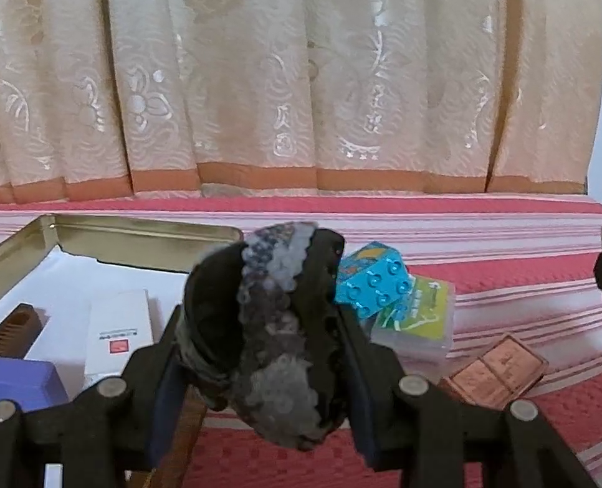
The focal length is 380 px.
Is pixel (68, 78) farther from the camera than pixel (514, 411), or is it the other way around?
pixel (68, 78)
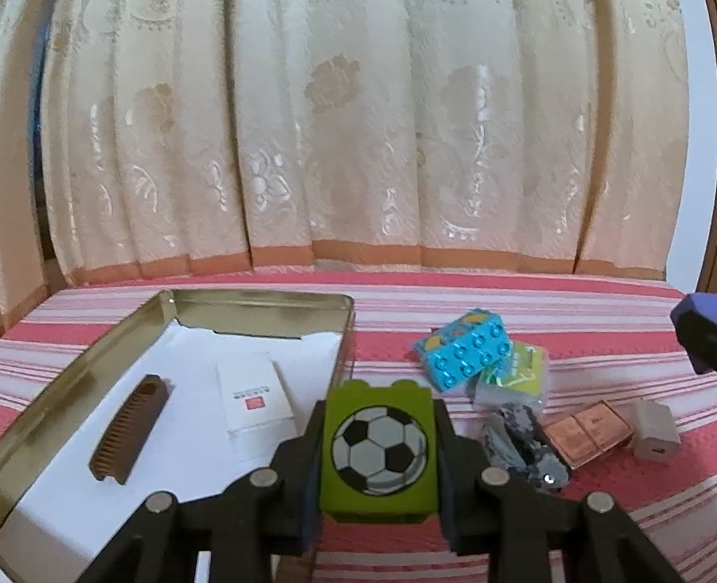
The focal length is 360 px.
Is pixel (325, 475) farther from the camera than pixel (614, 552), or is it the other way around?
pixel (325, 475)
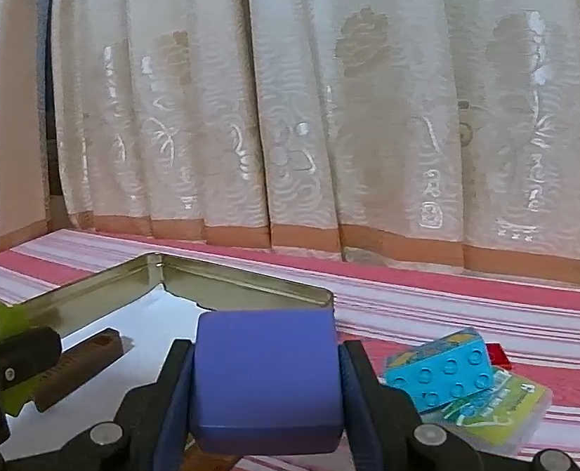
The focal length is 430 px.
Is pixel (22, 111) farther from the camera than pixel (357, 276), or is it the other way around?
pixel (22, 111)
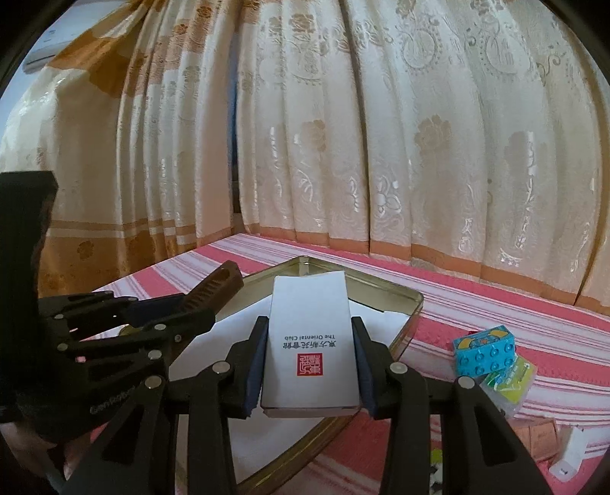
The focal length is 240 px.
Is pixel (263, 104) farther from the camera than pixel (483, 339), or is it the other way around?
pixel (263, 104)
